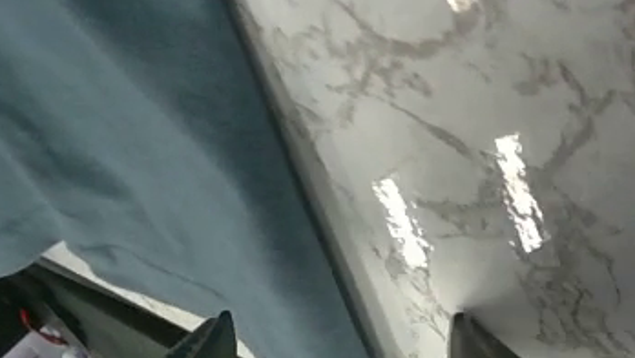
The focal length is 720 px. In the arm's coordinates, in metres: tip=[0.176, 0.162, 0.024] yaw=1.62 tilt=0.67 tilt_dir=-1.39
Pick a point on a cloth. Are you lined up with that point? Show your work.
Cloth: pixel (141, 94)
Spot straight below the gripper: (387, 279)
Offset right in the picture ≈ -0.047 m
Offset up in the picture ≈ 0.039 m
Picture right, in the arm's axes = (cos(yaw), sin(yaw)) = (cos(1.62), sin(1.62)) = (-0.049, 0.999)
Picture up, in the arm's axes = (-sin(yaw), cos(yaw)) = (-0.999, -0.049)
Move = offset right × picture right + offset up × picture up = -0.047 × (-0.049, 0.999) + 0.039 × (-0.999, -0.049) = (-0.037, -0.049) m
New position = tip + move = (0.176, 0.162) + (-0.037, -0.049) = (0.139, 0.113) m
Distance to move = √((-0.037)² + (-0.049)²) = 0.061 m
Lined up (within 0.02 m)? 0.061 ≥ 0.02, so no
